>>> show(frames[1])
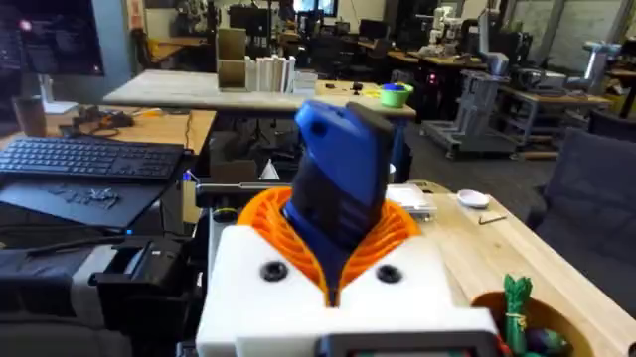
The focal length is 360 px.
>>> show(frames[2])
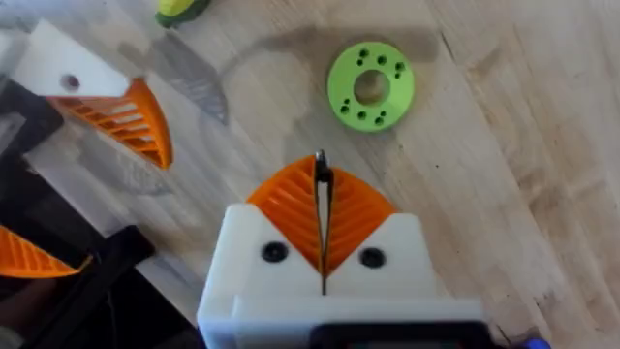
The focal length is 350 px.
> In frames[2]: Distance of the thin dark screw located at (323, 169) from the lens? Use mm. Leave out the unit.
189
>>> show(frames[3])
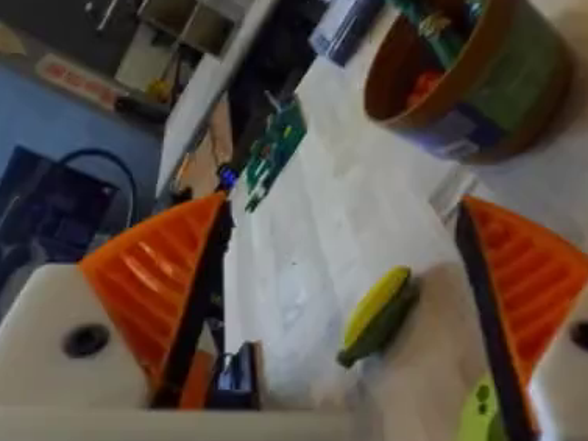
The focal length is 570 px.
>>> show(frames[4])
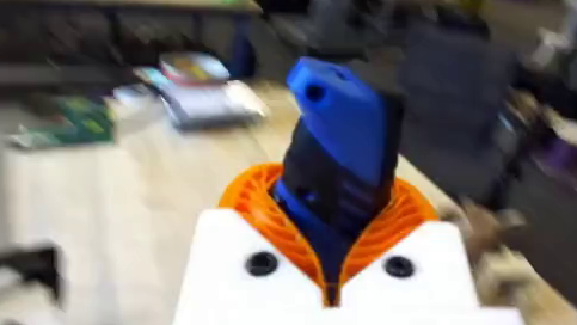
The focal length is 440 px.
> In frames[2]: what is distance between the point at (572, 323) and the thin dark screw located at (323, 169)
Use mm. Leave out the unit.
515
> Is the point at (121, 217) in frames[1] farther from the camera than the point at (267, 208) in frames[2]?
Yes
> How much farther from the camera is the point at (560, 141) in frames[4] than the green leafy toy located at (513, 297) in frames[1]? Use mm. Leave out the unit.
2036
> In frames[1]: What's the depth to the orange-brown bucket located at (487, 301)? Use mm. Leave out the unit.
511
